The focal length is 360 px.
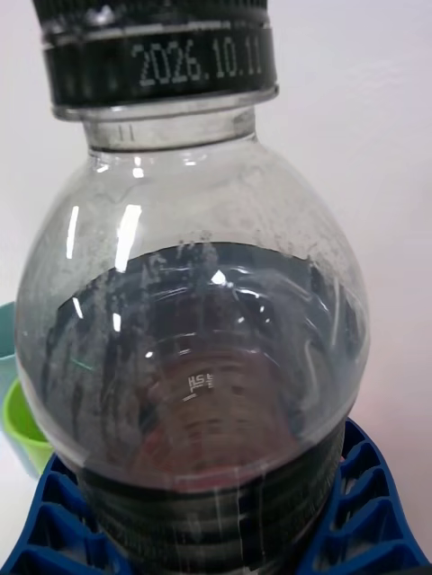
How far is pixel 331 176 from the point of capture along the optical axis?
1.399 feet

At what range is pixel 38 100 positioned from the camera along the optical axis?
1.268ft

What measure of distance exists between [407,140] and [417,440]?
32.4cm

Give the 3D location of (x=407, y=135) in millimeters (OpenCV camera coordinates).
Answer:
(215, -171, 386)

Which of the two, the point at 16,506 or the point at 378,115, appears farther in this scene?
the point at 16,506

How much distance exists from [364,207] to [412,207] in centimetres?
5.6

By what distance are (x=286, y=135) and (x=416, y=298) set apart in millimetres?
270

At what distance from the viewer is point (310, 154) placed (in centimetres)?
42.1

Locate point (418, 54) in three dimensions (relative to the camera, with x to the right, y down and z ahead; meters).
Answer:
(0.205, -0.235, 0.347)

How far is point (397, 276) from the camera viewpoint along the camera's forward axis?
460 mm

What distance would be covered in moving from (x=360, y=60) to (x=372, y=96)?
0.123ft

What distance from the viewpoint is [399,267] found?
0.46 meters

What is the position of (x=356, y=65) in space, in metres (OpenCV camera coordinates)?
(0.149, -0.233, 0.361)

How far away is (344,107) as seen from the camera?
38.5cm

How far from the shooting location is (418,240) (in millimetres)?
435

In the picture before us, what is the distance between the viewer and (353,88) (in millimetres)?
373

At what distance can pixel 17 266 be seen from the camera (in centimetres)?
60.5

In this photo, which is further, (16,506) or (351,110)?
(16,506)

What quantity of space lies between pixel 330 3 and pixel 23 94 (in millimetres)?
333

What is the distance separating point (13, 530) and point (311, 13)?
680mm
